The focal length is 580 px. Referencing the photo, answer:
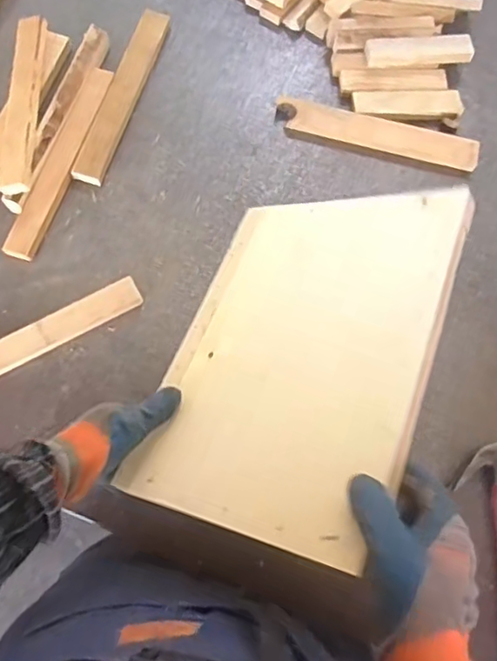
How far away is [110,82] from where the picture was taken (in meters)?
0.79

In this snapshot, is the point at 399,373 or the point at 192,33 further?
the point at 192,33

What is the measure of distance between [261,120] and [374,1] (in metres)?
0.25

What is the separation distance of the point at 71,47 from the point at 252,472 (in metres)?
0.64

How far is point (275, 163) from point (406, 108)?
0.21 metres

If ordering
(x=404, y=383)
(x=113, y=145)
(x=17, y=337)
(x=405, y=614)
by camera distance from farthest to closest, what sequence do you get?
(x=113, y=145) > (x=17, y=337) > (x=404, y=383) > (x=405, y=614)

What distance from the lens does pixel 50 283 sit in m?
0.73

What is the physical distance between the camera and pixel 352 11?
809 mm

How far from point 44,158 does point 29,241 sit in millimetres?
110

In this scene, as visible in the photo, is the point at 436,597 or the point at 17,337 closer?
the point at 436,597

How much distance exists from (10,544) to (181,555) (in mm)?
256

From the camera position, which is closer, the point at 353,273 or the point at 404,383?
the point at 404,383

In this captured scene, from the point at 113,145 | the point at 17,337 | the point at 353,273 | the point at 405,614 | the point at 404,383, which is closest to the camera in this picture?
the point at 405,614

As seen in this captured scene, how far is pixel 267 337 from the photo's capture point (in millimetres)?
598

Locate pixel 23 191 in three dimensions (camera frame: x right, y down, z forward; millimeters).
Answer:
(-275, -172, 718)

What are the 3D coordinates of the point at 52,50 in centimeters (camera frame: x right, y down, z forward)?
(-27.0, -38.8, 79.0)

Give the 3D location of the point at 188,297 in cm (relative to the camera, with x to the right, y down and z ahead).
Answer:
(-7.4, -4.2, 72.2)

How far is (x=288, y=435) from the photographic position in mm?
529

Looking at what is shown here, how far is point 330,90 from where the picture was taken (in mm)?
808

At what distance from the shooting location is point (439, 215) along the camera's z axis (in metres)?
0.55

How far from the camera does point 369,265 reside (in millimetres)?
565

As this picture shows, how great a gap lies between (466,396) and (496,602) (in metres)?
0.22

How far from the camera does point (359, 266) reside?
573mm
